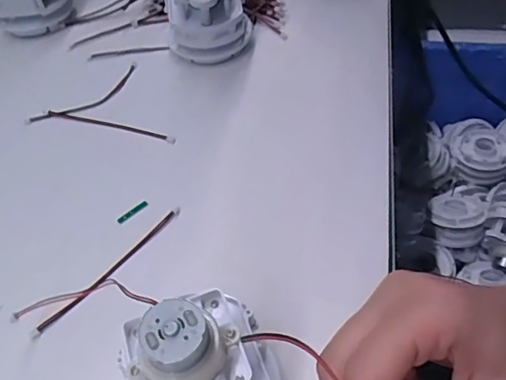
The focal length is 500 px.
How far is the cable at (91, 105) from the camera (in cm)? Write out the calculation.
Edges: (26, 123), (136, 64)
Physical size ≈ 9.7 cm
Size in the image = √((136 - 26)² + (123 - 64)²) = 125 px
Distance from the camera = focal length · physical size / size in the image = 500 · 9.7 / 125 = 38.8 cm
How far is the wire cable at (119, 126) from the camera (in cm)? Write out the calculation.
Edges: (46, 113), (175, 140)
Physical size ≈ 9.7 cm
Size in the image = √((175 - 46)² + (140 - 113)²) = 132 px
Distance from the camera = focal length · physical size / size in the image = 500 · 9.7 / 132 = 36.7 cm
